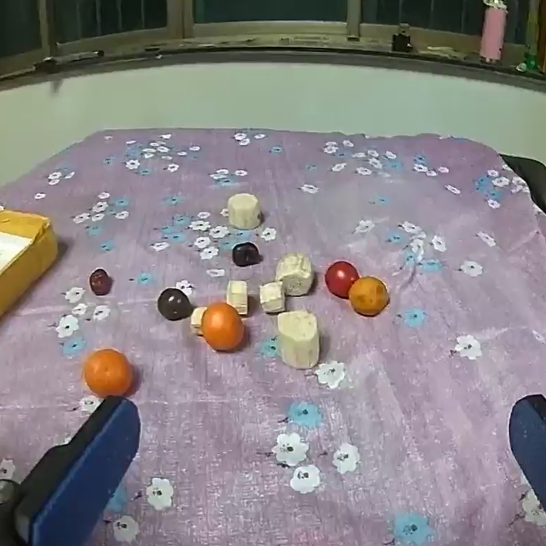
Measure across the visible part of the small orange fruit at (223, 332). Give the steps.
Actual size ≈ 3.4 cm
Opposite edges: (223, 302), (223, 350)
Size in the image = 350 - 302 = 48 px
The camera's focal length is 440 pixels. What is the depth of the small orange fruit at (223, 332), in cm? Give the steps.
Distance = focal length × actual size / size in the image = 440 × 3.4 / 48 = 31.2 cm
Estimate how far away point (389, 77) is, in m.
1.22
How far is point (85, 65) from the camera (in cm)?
127.5
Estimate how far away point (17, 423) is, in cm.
23.8
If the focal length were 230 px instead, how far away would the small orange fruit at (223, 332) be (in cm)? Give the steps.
Distance = focal length × actual size / size in the image = 230 × 3.4 / 48 = 16.3 cm
